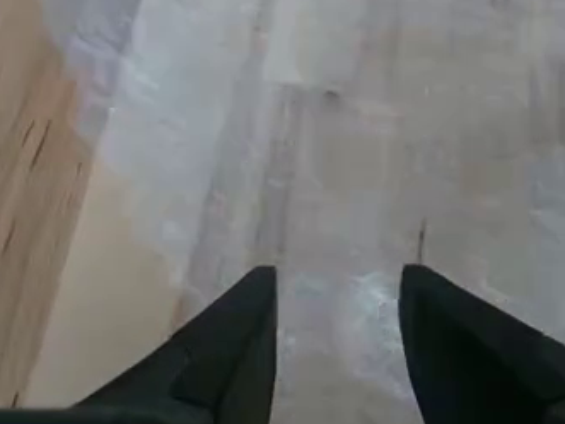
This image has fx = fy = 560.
the surface at (200, 159) vs the surface at (533, 380) nearer: The surface at (533, 380).
range to the surface at (246, 404): 7.0 cm.
the surface at (55, 153) observed depth: 15.9 cm.
lens-to-surface at (98, 214) distance: 15.6 cm.
est. distance the surface at (321, 91) to the surface at (533, 380): 12.2 cm.
sensor-to-surface at (321, 91) distance: 17.0 cm.
